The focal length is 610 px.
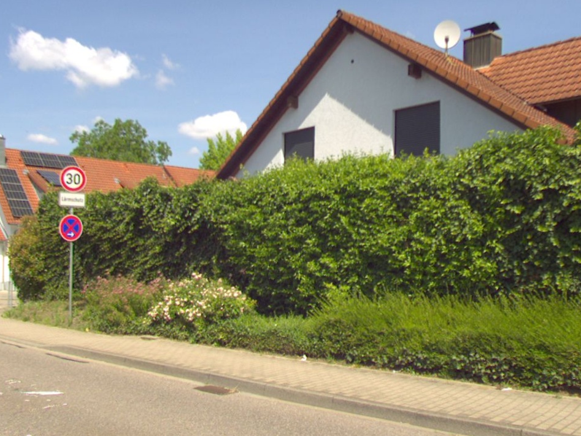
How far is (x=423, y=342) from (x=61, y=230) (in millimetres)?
12051

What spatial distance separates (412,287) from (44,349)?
264 inches

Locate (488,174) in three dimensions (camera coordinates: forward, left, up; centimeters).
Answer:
(860, -275, 58)

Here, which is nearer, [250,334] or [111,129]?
[250,334]

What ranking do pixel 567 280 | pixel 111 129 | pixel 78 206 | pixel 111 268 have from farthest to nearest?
pixel 111 129, pixel 111 268, pixel 78 206, pixel 567 280

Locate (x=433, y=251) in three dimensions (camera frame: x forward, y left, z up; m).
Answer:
(8.93, -2.08, -0.48)

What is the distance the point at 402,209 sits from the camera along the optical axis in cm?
938

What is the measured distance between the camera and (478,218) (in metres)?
8.60

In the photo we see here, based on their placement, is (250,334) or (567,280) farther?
(250,334)

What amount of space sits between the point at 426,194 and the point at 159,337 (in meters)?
5.53

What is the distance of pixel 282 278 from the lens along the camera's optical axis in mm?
10607

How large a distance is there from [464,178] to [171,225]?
20.8ft

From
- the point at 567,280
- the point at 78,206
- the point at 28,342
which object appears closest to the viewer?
the point at 567,280

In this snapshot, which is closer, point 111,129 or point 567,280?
point 567,280

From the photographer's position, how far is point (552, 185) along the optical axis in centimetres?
791

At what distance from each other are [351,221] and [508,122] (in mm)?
5838

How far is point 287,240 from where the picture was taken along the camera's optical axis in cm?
1037

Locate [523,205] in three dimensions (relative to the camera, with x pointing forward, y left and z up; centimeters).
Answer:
(820, -309, 16)

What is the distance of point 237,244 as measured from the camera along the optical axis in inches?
448

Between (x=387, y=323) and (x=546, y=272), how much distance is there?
7.07ft

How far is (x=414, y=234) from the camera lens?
9099 millimetres

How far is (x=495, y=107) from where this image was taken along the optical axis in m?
13.7

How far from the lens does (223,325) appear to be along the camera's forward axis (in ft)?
33.2
